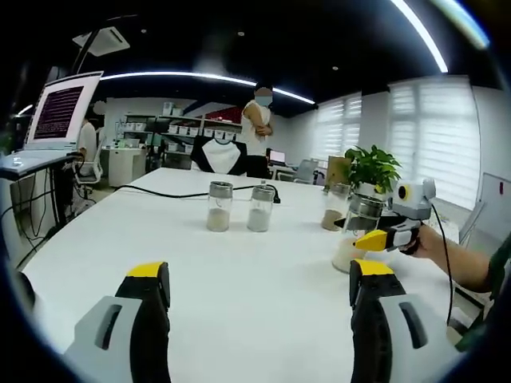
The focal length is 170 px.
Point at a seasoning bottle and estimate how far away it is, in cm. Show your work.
Pixel: (220, 191)
Edge pixels: (208, 205), (231, 207)
Size in pixels = sqrt((231 - 208)^2 + (207 - 205)^2) = 23 px
True size ≈ 4.1 cm
Depth = focal length * true size / size in pixels = 170 * 4.1 / 23 = 30.3 cm
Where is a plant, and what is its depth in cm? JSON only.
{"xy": [373, 167], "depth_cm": 78.6}
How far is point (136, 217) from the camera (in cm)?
27.1
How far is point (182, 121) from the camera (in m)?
4.29
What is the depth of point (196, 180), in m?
0.75
